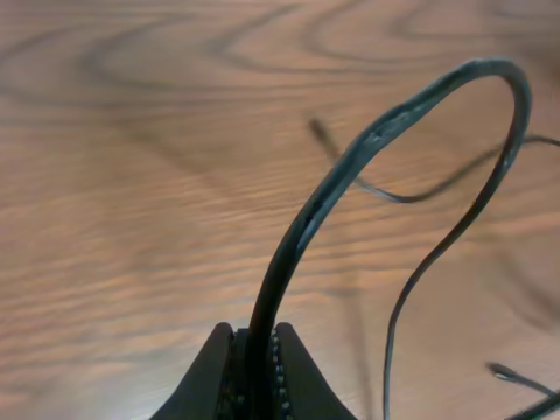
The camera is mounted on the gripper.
1. Is the spot at pixel (459, 361) in excess of 20 cm from the lens?
yes
2. Is the spot at pixel (225, 128) in excess of 80 cm from the lens?
no
3. Is the spot at pixel (529, 343) in excess of 30 cm from the lens?
yes
